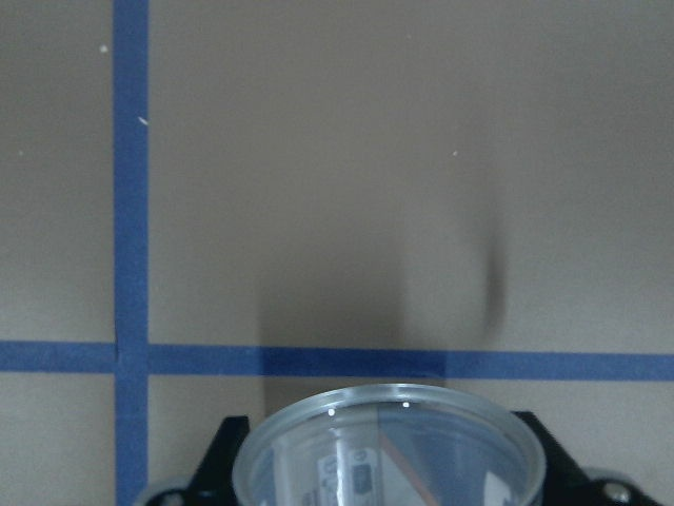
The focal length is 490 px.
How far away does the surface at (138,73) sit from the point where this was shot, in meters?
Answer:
Roughly 0.151 m.
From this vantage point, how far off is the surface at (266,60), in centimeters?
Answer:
The surface at (266,60) sits about 15.6 cm away.
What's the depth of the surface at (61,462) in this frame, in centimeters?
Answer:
Estimated at 16.1 cm.
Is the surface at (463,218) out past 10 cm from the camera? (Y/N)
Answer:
Y.
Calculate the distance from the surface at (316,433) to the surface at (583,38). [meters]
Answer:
My estimate is 0.159 m.
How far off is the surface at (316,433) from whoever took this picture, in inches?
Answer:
I'd say 5.9 in.
